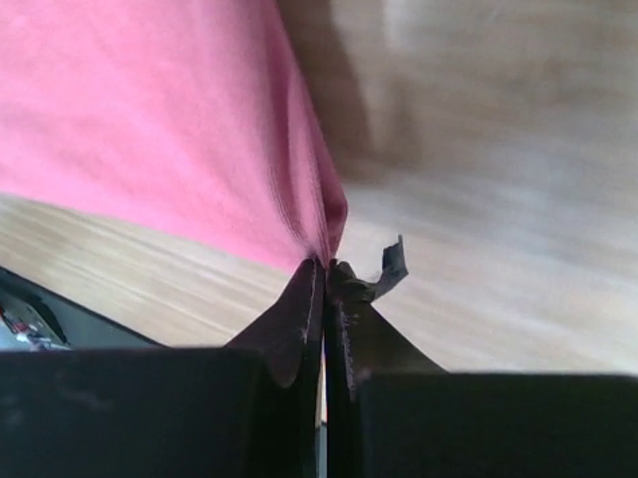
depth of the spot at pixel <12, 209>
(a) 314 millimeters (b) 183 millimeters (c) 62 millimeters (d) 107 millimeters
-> a
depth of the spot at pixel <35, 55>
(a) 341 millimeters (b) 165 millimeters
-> b
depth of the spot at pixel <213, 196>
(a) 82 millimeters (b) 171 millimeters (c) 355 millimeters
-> b
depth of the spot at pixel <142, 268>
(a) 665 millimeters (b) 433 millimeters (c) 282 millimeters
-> c
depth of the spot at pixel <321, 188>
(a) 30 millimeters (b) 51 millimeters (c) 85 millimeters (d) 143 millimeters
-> d
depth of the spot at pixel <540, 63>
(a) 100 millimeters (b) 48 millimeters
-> a
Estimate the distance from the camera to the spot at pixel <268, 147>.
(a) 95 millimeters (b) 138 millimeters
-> b
